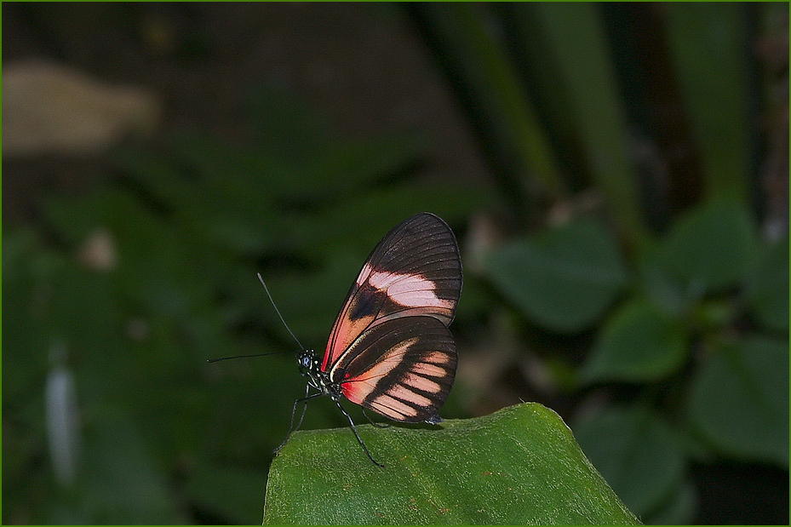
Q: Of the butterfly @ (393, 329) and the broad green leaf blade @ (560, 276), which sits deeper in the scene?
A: The broad green leaf blade
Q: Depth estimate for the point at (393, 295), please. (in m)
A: 0.206 m
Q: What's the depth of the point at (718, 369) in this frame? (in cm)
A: 30.1 cm
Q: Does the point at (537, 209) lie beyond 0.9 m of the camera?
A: No
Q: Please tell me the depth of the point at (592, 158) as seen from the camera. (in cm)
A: 37.2 cm
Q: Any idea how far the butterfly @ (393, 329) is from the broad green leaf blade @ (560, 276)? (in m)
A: 0.138 m
